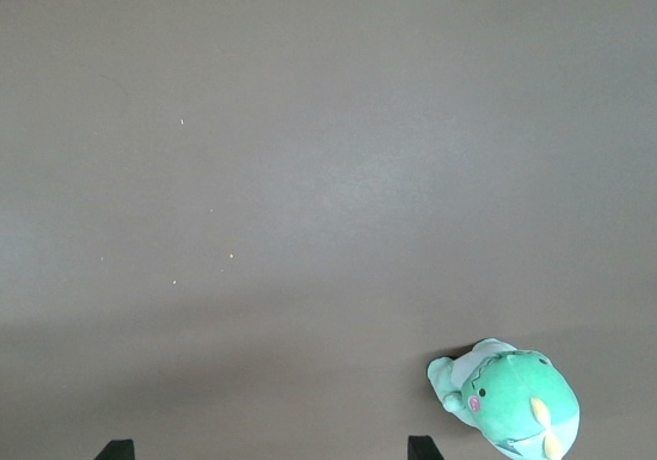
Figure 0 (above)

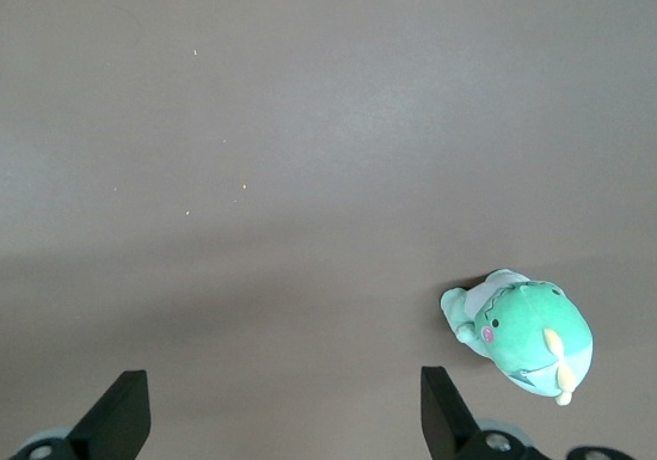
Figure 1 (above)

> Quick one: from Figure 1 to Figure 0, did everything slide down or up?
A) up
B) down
B
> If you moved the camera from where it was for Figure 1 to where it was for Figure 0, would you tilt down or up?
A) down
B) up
B
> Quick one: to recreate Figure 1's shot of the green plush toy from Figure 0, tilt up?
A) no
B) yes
A
